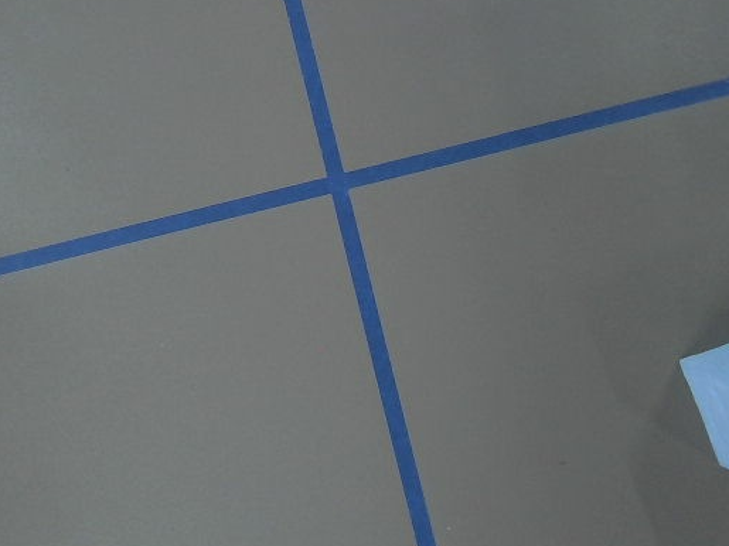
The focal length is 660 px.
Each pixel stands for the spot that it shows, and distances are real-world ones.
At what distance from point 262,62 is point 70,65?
11.2cm

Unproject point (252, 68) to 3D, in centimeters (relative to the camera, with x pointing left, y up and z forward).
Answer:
(6.5, 11.9, 37.8)

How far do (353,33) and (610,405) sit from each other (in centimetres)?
25.8

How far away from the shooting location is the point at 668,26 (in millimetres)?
382

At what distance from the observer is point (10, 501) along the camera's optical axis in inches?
14.32

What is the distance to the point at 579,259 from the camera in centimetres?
37.4

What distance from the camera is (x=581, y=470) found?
36.8 centimetres

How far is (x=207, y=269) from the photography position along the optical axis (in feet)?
1.219

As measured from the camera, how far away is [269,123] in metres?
0.376

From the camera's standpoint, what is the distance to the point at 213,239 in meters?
0.372

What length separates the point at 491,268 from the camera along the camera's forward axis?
373 millimetres

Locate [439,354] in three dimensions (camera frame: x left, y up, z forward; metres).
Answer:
(-0.042, -0.046, 0.371)

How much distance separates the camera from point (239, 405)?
36.8 centimetres

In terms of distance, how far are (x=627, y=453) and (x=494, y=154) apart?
0.182 m

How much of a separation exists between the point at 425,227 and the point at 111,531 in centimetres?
24.2

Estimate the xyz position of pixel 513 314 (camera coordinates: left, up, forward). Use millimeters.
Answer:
(-84, -23, 372)

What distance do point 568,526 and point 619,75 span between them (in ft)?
0.843

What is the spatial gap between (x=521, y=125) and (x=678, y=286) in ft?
0.418
